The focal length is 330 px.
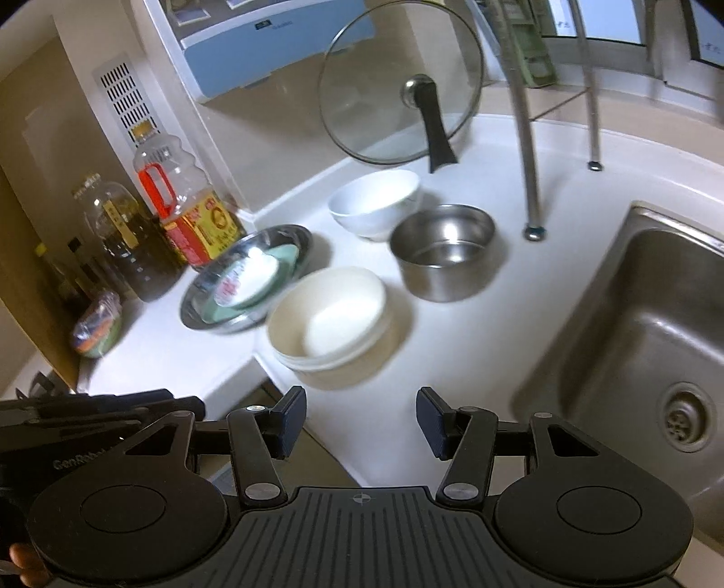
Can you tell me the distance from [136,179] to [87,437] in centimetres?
65.6

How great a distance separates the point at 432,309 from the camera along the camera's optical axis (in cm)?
32.5

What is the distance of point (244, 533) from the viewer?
0.044m

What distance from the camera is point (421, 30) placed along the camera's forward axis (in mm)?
507

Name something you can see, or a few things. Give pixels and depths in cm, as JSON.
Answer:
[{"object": "tap pipe", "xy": [525, 135], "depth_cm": 26.9}, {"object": "sink", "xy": [633, 325], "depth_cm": 39.9}]

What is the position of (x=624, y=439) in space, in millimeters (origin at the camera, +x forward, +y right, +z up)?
(312, 346, -166)

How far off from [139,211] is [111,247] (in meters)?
0.096

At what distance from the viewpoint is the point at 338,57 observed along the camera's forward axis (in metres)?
0.472

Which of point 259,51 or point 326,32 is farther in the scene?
point 326,32

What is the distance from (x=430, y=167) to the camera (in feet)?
1.810

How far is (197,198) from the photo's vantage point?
49.3 centimetres

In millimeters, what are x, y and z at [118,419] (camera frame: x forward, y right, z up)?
(131, -120, -54)

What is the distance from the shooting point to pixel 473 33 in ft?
1.362

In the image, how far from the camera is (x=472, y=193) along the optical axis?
0.465 meters

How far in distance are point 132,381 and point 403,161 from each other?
0.622m

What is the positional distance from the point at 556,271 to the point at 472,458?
305mm

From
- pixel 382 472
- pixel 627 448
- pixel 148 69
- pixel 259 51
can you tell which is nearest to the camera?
pixel 382 472

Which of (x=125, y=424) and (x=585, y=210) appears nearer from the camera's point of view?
(x=125, y=424)
